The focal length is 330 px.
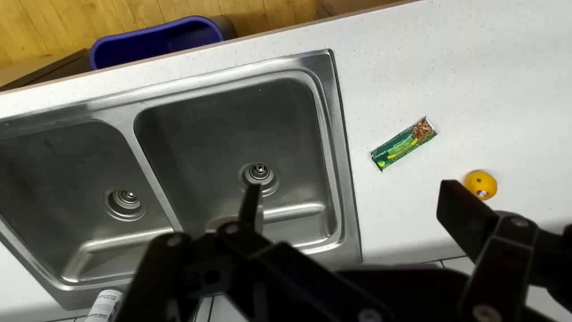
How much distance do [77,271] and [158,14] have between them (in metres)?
0.842

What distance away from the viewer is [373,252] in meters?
0.816

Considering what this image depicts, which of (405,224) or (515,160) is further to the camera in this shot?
(405,224)

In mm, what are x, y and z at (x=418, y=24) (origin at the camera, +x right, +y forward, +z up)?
(215, 541, 220)

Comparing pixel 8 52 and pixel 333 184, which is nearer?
pixel 333 184

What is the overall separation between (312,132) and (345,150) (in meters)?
0.134

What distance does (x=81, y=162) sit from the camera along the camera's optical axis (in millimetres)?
806

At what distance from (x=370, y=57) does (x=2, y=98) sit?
67.3 centimetres

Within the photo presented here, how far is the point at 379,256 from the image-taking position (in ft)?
2.697

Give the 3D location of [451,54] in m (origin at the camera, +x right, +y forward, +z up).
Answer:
(0.282, 0.567, 0.179)

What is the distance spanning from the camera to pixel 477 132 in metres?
0.646

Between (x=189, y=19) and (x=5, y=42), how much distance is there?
0.789m

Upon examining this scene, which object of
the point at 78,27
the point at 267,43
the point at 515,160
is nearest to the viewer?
the point at 267,43

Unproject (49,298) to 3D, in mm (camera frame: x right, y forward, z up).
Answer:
(-651, 886, -382)

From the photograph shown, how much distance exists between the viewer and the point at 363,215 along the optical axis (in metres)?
0.753

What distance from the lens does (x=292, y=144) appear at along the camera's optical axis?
80.2cm

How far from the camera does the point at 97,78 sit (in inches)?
22.89

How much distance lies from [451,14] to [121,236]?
37.90 inches

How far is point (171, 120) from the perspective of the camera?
755mm

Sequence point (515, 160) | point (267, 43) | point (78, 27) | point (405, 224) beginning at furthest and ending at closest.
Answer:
1. point (78, 27)
2. point (405, 224)
3. point (515, 160)
4. point (267, 43)

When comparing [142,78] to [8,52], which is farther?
[8,52]

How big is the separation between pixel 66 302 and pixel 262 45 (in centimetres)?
88.5

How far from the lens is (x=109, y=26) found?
1.125 metres
